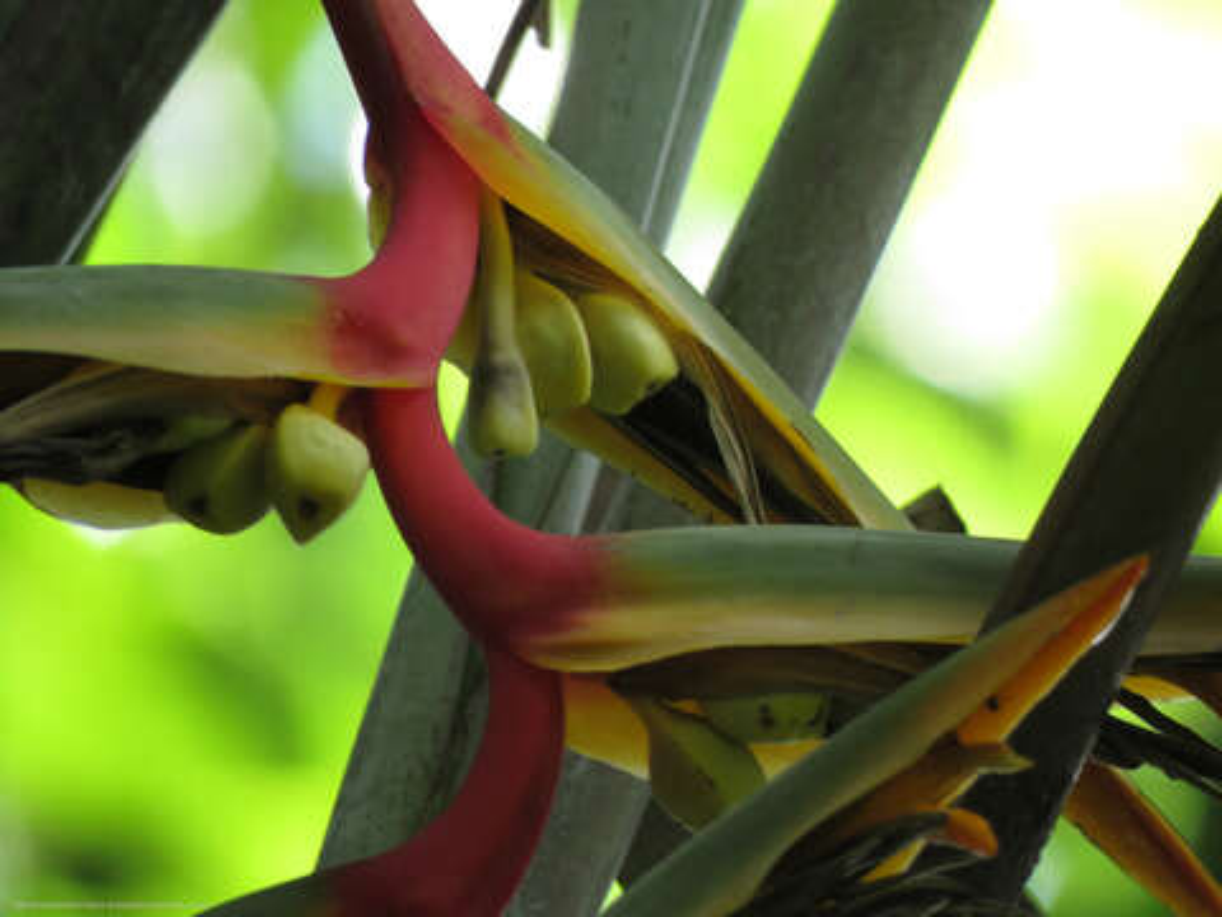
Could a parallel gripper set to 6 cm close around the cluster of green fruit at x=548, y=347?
Yes.
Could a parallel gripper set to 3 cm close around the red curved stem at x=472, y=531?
Yes.
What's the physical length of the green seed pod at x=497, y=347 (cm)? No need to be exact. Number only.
4
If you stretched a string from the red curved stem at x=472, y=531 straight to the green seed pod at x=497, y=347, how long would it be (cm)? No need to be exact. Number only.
4
